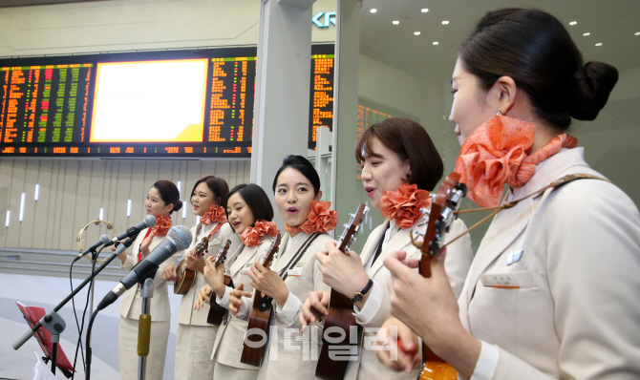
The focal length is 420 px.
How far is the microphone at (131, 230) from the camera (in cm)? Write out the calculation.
Edge pixels: (112, 239), (155, 218)
True span across the line of sight ~ 26.1 cm
Span in the image = sqrt((155 - 112)**2 + (239 - 218)**2) = 48 px
Depth = focal length * true span / span in the image = 420 * 26.1 / 48 = 228.4 cm
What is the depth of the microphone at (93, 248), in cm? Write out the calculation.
Edge pixels: (76, 239), (110, 239)
True span across the line of sight ~ 19.8 cm
Span in the image = 110 - 76 = 34 px
Depth = focal length * true span / span in the image = 420 * 19.8 / 34 = 244.6 cm
